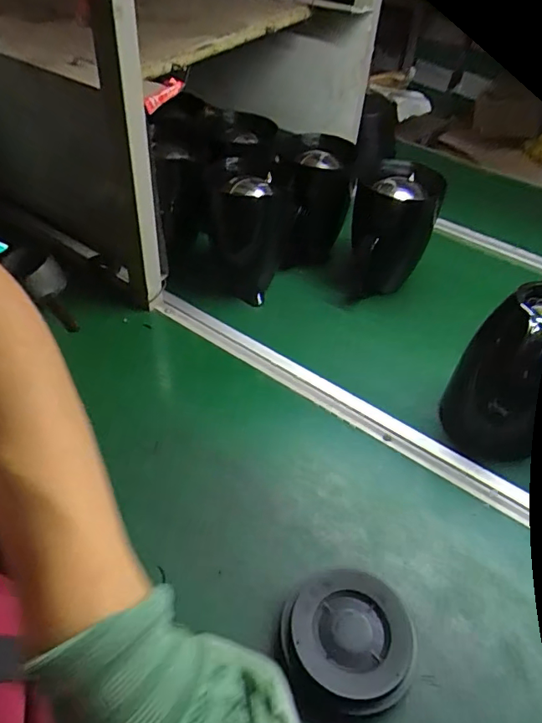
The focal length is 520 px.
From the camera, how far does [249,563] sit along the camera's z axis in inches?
20.49

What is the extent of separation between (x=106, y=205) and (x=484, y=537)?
2.307 feet

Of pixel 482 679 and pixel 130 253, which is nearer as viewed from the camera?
pixel 482 679

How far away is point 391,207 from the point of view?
0.76 m

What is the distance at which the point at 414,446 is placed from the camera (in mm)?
653

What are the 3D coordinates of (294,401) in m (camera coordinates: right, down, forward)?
(0.031, 0.053, 0.700)

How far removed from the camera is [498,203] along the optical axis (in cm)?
117.5

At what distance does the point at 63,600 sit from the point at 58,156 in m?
0.81

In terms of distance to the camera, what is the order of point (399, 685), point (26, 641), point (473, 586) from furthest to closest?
point (473, 586), point (399, 685), point (26, 641)

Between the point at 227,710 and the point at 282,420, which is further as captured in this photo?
the point at 282,420

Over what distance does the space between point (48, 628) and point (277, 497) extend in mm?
409

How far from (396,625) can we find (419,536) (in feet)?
0.36

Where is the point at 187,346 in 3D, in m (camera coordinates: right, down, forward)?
(-0.121, -0.023, 0.762)

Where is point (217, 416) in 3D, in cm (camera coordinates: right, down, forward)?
(-7.1, 7.2, 68.8)

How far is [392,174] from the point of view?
2.707 ft

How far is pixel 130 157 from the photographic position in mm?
703

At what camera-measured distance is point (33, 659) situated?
0.19m

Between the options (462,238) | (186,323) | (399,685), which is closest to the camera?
(399,685)

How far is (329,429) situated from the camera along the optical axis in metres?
0.67

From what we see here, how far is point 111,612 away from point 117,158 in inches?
26.28

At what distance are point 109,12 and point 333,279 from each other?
48.3 cm

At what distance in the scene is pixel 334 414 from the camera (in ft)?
2.25
